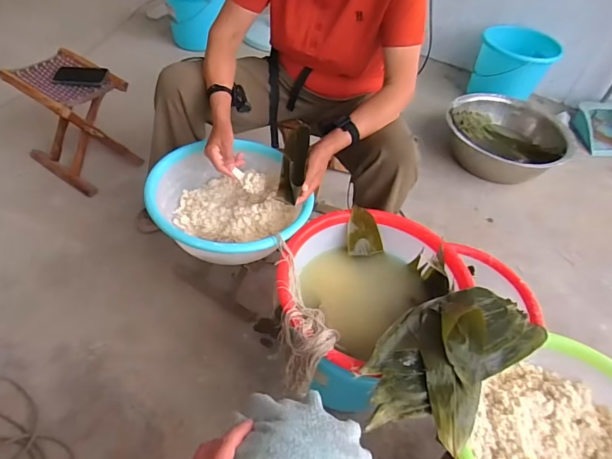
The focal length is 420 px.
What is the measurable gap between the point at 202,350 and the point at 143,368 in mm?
150

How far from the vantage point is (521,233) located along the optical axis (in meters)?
1.424

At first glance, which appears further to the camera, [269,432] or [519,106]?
[519,106]

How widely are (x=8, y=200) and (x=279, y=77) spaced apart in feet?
3.279

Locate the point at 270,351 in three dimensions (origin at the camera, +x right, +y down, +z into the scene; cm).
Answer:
(-9.3, 30.7, 105.5)

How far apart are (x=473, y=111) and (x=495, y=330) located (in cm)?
134.5

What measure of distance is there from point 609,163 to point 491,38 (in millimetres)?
755

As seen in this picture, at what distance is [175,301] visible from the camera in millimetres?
1151

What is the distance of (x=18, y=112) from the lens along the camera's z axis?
1596 mm

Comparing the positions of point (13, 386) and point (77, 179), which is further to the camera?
point (77, 179)

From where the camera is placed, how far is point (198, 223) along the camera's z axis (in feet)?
3.197

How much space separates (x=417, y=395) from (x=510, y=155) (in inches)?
50.91

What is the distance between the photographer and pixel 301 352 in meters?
0.719

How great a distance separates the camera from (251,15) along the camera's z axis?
105.4 cm

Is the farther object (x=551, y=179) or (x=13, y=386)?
(x=551, y=179)

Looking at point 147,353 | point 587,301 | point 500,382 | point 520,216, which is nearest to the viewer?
point 500,382

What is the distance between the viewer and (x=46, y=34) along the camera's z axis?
2139 millimetres

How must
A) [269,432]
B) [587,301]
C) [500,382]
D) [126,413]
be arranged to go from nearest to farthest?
1. [269,432]
2. [500,382]
3. [126,413]
4. [587,301]

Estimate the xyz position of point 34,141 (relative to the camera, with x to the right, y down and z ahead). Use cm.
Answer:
(-103.3, -33.5, 150.7)

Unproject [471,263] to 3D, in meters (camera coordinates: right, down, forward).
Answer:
(0.448, 0.091, 1.190)

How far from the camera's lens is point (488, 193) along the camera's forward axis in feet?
5.183

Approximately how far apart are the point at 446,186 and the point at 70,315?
1316mm

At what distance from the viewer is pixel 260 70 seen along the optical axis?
46.89 inches
